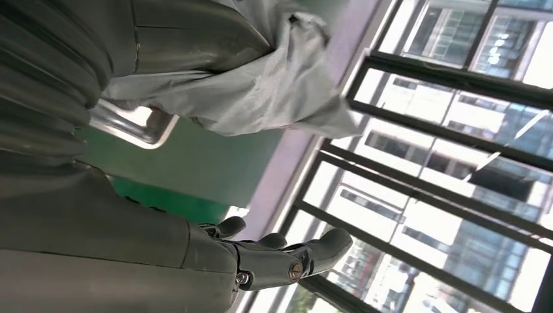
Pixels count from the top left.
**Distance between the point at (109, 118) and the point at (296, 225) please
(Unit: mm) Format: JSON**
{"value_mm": 2962}

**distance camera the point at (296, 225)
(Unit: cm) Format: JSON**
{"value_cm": 310.5}

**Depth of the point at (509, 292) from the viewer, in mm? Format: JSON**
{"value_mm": 2375}

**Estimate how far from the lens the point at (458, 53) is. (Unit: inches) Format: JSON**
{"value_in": 119.5}

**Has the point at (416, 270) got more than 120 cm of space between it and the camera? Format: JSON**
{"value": true}

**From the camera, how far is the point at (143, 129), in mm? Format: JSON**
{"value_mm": 297}

